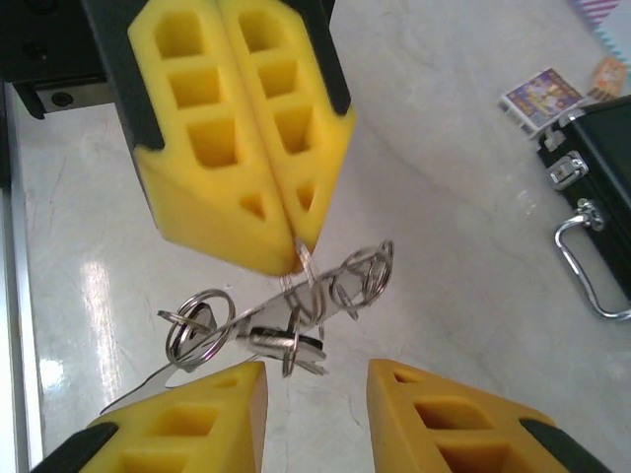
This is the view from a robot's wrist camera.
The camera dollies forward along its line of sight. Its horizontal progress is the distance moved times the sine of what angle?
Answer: ~22 deg
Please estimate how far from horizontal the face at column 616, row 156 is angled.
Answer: ~2 deg
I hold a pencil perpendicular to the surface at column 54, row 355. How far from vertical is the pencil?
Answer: ~0 deg
